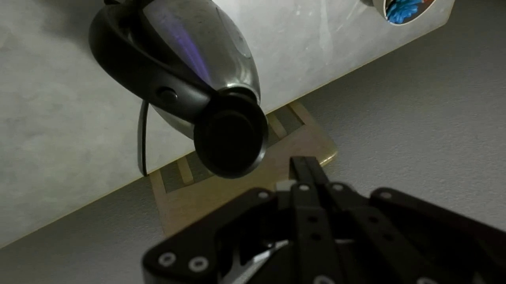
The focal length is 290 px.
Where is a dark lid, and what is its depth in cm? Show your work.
Location: (231, 132)
Edge pixels: (230, 94), (230, 178)
Apparent size = 178 - 94 = 84 px
Actual size: about 8.3 cm
Depth = focal length * actual size / apparent size = 290 * 8.3 / 84 = 28.7 cm
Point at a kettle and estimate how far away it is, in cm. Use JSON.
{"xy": [169, 47], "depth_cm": 32.3}
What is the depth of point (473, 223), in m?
0.103
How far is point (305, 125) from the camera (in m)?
0.709
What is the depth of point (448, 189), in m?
0.646
